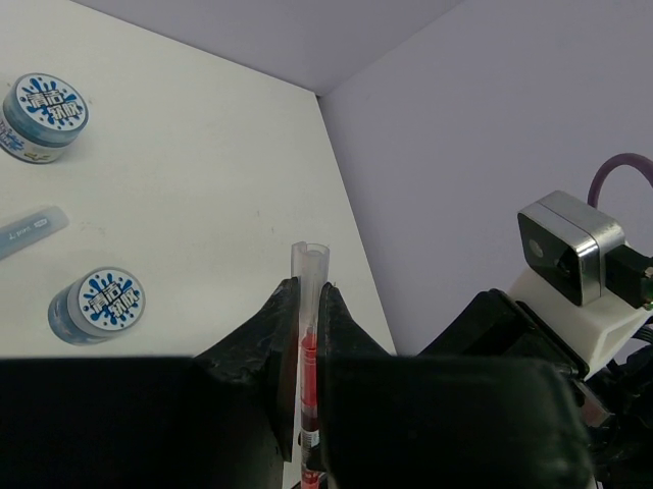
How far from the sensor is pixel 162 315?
0.478 m

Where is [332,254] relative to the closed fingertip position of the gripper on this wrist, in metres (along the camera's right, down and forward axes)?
(0.017, -0.005, 0.634)

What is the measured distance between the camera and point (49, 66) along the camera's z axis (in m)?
0.463

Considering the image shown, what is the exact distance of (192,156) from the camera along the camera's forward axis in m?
0.589

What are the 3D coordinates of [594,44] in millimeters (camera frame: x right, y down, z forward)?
(441, -336, 653)

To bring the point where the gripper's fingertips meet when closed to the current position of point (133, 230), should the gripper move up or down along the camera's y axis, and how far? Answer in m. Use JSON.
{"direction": "up", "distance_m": 0.038}

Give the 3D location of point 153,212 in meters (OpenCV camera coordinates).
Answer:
(-0.221, -0.046, 0.511)

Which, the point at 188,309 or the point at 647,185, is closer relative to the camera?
the point at 188,309

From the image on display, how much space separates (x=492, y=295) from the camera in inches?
8.35

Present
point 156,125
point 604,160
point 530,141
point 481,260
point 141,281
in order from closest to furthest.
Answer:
point 141,281
point 156,125
point 604,160
point 530,141
point 481,260

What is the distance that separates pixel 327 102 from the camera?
958 mm

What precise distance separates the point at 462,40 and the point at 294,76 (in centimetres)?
34.2

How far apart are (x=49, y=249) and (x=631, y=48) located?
2.808 ft

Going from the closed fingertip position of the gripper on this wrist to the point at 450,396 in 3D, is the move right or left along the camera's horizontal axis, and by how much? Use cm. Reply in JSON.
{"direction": "right", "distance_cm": 1.6}

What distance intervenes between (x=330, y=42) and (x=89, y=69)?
439 millimetres

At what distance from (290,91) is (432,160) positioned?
1.093 ft

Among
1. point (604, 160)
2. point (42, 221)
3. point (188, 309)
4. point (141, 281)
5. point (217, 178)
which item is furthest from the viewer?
point (604, 160)

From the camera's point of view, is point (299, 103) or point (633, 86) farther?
point (299, 103)

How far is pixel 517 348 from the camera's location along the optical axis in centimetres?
19.9

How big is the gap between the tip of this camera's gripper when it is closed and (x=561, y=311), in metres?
0.129

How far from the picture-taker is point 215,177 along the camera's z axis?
611mm

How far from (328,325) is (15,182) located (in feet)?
1.457

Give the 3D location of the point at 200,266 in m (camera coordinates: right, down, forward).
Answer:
(-0.170, 0.025, 0.541)

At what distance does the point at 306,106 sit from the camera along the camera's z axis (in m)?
0.879

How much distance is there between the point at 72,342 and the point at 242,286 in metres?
0.234

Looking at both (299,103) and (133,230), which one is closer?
(133,230)

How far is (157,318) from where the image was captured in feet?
1.548
